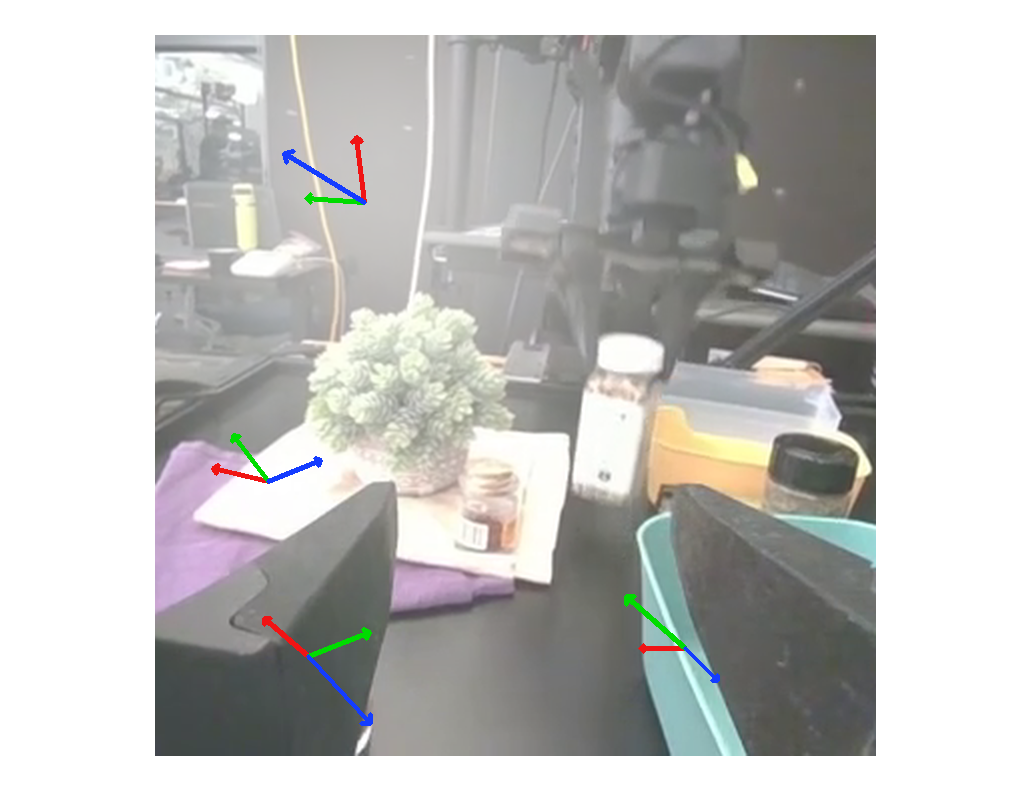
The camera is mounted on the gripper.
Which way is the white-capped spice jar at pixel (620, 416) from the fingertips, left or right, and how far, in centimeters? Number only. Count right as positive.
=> 9
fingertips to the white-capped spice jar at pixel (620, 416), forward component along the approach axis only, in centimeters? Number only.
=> 30
